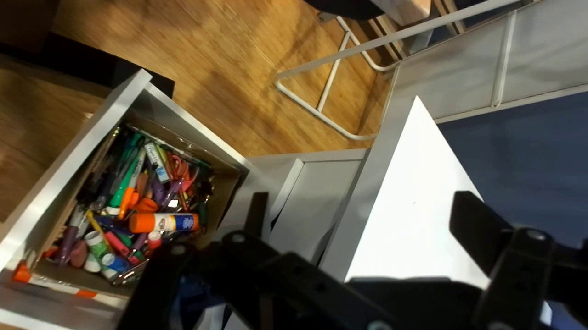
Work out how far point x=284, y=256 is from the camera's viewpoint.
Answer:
approximately 9.8 centimetres
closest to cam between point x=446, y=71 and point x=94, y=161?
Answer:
point x=94, y=161
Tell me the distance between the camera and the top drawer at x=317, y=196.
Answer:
approximately 41.8 centimetres
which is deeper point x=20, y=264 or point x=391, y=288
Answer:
point x=20, y=264
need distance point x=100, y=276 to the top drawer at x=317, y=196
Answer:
approximately 33.6 centimetres
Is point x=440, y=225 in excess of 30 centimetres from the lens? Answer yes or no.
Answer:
yes
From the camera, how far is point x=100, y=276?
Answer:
approximately 48.3 centimetres
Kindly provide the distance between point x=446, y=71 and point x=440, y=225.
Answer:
approximately 95.1 centimetres
